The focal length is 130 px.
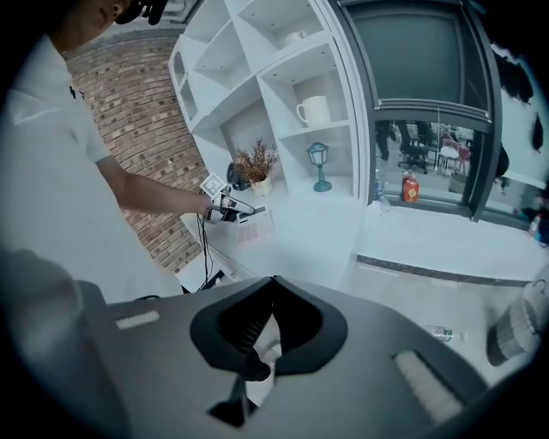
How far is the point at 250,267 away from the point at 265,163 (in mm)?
463

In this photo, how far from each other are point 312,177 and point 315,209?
11.66 inches

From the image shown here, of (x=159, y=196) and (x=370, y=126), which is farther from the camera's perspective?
(x=370, y=126)

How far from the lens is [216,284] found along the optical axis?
1.14 m

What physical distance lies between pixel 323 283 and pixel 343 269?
4.9 cm

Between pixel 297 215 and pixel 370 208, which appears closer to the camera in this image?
pixel 297 215

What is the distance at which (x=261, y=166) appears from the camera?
22.56 inches

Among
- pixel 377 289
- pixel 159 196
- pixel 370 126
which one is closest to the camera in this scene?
pixel 159 196

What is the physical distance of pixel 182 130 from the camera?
2.591 feet

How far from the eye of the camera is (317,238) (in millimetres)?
316

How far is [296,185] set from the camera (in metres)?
0.58

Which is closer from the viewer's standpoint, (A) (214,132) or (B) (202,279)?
(A) (214,132)

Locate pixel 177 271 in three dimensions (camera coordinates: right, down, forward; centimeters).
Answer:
(-83.6, 48.1, 90.5)

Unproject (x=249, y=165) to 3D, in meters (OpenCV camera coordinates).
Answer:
(-0.116, -0.221, 0.557)

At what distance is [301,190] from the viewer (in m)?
0.57

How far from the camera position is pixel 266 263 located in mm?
302

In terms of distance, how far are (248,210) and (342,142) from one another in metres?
0.58

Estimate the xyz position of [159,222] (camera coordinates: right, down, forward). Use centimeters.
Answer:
(-86.7, 5.6, 78.2)

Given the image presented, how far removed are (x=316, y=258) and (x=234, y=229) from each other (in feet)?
1.06

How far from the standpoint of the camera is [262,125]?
73.3 centimetres

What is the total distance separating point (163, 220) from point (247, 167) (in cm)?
80.2

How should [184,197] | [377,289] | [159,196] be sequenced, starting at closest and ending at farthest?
1. [159,196]
2. [184,197]
3. [377,289]

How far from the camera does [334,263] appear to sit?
245 mm
